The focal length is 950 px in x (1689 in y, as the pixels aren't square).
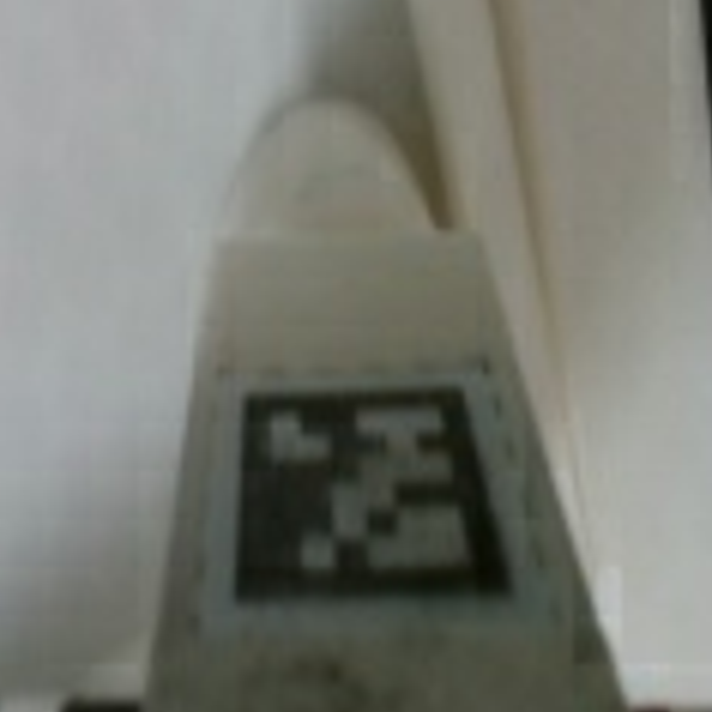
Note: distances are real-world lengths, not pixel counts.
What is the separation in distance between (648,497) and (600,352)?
13 millimetres

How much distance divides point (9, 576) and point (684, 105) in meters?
0.103

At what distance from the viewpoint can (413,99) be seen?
0.447 ft

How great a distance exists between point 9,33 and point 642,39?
84 mm

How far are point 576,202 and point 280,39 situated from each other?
4.4cm

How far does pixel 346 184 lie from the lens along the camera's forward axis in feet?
0.400

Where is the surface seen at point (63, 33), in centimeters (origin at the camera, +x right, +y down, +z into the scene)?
(-4.1, -2.5, 13.0)

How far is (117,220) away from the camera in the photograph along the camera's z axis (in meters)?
0.136

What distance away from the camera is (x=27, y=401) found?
0.140 metres

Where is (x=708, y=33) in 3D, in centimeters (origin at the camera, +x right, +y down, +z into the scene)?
(5.1, -2.6, 14.1)

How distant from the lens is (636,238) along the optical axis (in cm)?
11.7

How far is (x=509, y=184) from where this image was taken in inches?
4.66

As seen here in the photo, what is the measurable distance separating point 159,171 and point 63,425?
27mm

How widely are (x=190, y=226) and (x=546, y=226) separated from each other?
0.169 feet

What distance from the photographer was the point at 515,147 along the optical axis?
0.385 feet

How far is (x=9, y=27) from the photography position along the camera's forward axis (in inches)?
5.09

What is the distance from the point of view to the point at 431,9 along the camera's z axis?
13.2 cm

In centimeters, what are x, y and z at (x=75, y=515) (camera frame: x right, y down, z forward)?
(-4.3, 1.4, 14.4)
